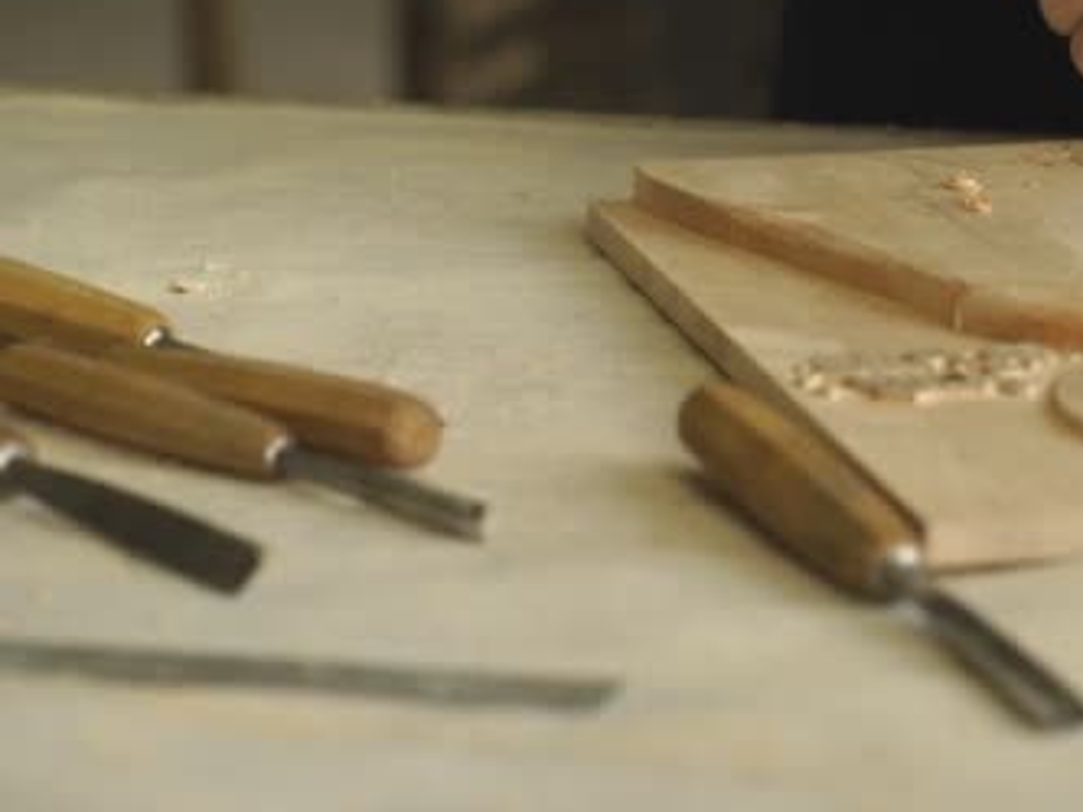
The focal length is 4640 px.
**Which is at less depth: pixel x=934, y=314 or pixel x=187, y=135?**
Pixel x=934, y=314

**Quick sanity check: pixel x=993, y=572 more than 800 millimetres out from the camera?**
Yes

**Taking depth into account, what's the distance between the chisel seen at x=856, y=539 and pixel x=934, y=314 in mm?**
178 millimetres

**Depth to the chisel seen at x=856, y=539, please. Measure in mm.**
1118 millimetres

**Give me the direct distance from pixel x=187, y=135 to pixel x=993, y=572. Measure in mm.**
486 millimetres

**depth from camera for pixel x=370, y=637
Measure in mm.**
1096 millimetres

